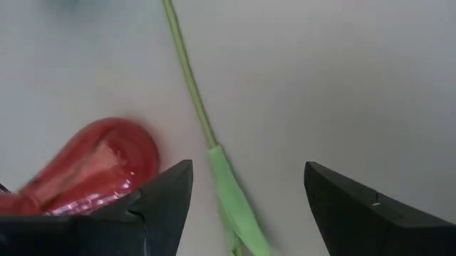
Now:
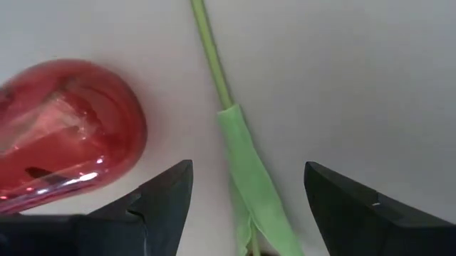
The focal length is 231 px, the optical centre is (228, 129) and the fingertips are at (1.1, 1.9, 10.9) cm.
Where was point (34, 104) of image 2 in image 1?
[87, 150]
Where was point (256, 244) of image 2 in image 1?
[240, 251]
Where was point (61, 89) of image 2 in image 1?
[103, 139]
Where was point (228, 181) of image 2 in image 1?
[216, 203]
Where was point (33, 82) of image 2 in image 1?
[87, 135]
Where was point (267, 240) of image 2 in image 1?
[247, 247]
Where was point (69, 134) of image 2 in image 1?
[107, 168]
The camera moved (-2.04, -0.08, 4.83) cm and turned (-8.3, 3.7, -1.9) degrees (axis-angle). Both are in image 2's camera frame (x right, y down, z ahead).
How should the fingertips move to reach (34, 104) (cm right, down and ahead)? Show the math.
Match in image 1: (87, 150)
Lens distortion: small
Without the rotation = (87, 150) rotated by (8.3, -3.7, 1.9) degrees = (66, 112)
Disparity in x = 66 - 34 = 32 px
Pixels from centre = 66 - 228 = -162 px
Depth = (focal length * move right - pixels from centre * move ahead) / disparity = (231 * (-2.04) - (-162) * 4.83) / 32 = (-471.24 - (-782.46)) / 32 = 311.22 / 32 = 9.7 cm
Right of the camera = (x - centre x) * depth / focal length = (34 - 228) * 9.7 / 231 = -8.1 cm
Down from the camera = (y - centre y) * depth / focal length = (104 - 129) * 9.7 / 231 = -1.0 cm
From the fingertips = (right, down, depth) - fingertips = (-8.1, -1.0, 9.7) - (1.1, 1.9, 10.9) = (-9.2, -2.9, -1.2) cm
Would closing now pinch that exact spot? no
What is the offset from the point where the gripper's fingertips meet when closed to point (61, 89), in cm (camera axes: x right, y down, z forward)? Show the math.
Match in image 1: (103, 139)
Lens distortion: small
Without the rotation = (103, 139) rotated by (8.3, -3.7, 1.9) degrees = (82, 101)
Disparity in x = 82 - 61 = 21 px
Pixels from centre = 82 - 228 = -146 px
Depth = (focal length * move right - pixels from centre * move ahead) / disparity = (231 * (-2.04) - (-146) * 4.83) / 21 = (-471.24 - (-705.18)) / 21 = 233.94 / 21 = 11.1 cm
Right of the camera ≈ -8.2 cm
Down from the camera ≈ -1.9 cm
From the fingertips = (right, down, depth) - fingertips = (-8.2, -1.9, 11.1) - (1.1, 1.9, 10.9) = (-9.3, -3.8, 0.2) cm
Would closing now pinch that exact spot? no
